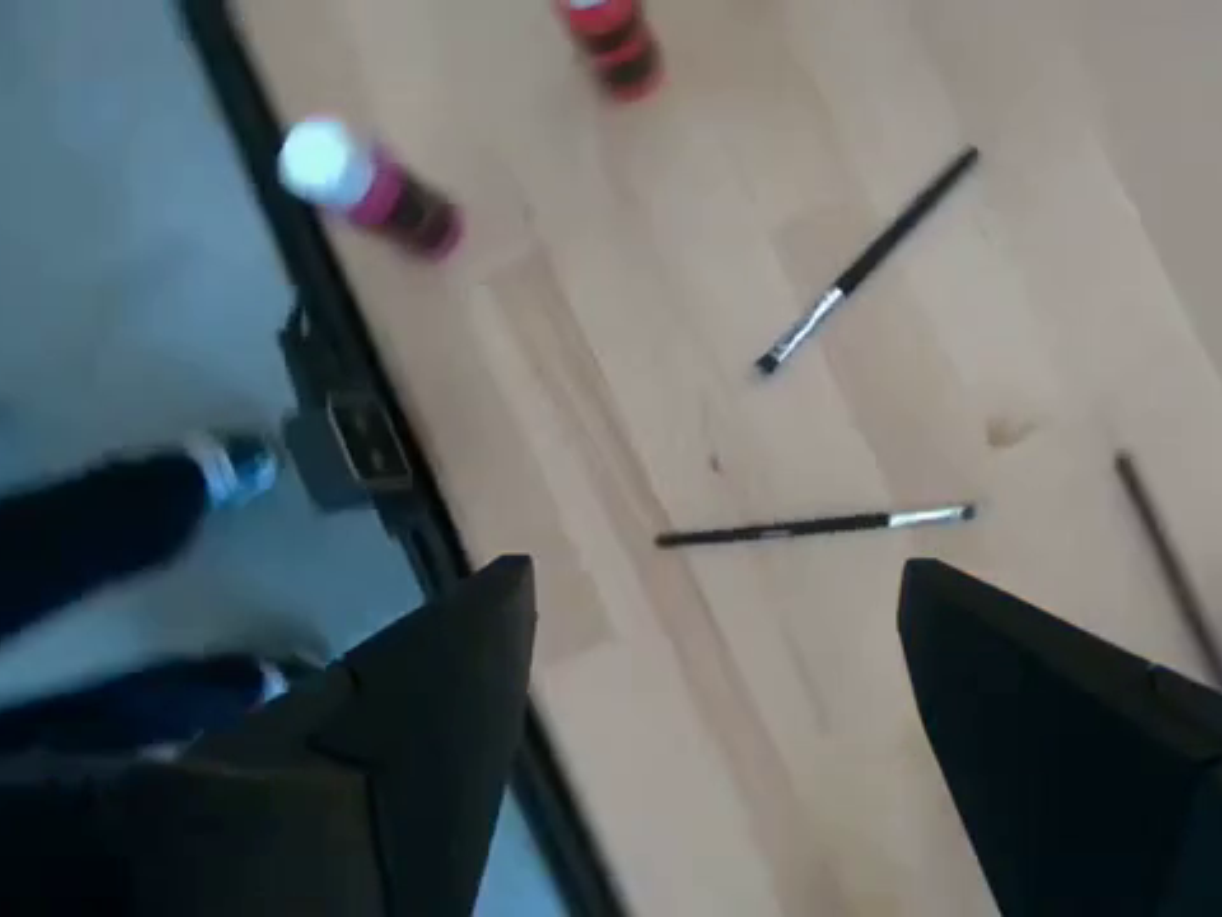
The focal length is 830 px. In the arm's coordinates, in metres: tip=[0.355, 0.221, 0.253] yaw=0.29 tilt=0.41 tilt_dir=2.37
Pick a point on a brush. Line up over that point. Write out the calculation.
Brush: at (818, 528)
Where the gripper would land: (796, 490)
Gap right in the picture ~ 0.010 m
Gap up in the picture ~ -0.016 m
Picture right, in the arm's axes = (cos(yaw), sin(yaw)) = (cos(0.29), sin(0.29)) = (0.958, 0.286)
Picture up, in the arm's axes = (-sin(yaw), cos(yaw)) = (-0.286, 0.958)
Move = gap right * picture right + gap up * picture up = 0.010 * (0.958, 0.286) + (-0.016) * (-0.286, 0.958) = (0.014, -0.012) m
Goal = tip + move = (0.355, 0.221) + (0.014, -0.012) = (0.369, 0.209) m
Length of the move = sqrt(0.014**2 + (-0.012)**2) = 0.018 m
Lined up before the move (within 0.02 m)? 0.018 < 0.02, so yes
